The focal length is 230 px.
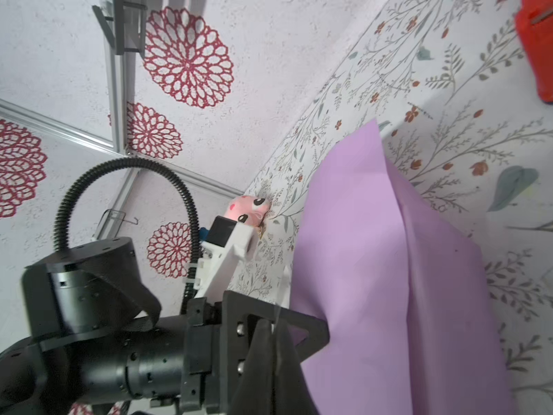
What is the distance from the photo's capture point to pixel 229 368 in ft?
0.470

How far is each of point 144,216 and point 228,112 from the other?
406mm

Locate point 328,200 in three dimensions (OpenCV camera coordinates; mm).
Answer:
(43, -5, 192)

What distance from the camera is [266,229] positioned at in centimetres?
54.1

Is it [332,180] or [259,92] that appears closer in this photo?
[332,180]

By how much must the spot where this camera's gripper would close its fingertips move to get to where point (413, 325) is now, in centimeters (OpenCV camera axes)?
(7.1, 0.8, 2.4)

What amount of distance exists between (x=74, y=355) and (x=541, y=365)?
1.007 feet

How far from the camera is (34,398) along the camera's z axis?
6.16 inches

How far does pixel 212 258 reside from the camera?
0.227 metres

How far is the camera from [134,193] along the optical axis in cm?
73.3

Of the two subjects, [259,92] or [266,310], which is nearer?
[266,310]

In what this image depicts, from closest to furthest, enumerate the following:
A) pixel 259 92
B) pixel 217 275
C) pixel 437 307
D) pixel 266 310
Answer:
pixel 437 307 → pixel 266 310 → pixel 217 275 → pixel 259 92

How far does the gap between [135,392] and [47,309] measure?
85 mm

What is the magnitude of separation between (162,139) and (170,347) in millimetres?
672

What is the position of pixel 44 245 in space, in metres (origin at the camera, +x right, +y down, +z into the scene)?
(-0.592, 0.090, 0.585)

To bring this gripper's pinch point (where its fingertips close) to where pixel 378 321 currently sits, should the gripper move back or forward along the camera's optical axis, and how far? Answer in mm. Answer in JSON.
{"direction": "forward", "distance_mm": 41}

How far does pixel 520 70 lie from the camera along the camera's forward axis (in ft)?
0.571

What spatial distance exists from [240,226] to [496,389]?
20.3 cm

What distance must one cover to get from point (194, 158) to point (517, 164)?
767mm

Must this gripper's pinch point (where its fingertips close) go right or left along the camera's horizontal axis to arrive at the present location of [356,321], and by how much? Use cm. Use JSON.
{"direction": "right", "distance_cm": 5.3}

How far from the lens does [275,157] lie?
63.3cm

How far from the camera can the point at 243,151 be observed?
2.392 ft

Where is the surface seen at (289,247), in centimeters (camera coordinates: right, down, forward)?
(2.4, 6.7, 41.7)

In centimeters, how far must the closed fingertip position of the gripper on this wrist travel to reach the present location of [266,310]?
7.9

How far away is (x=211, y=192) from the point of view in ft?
2.876

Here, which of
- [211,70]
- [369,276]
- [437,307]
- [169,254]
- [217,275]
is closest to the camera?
[437,307]

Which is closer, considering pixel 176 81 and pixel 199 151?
pixel 176 81
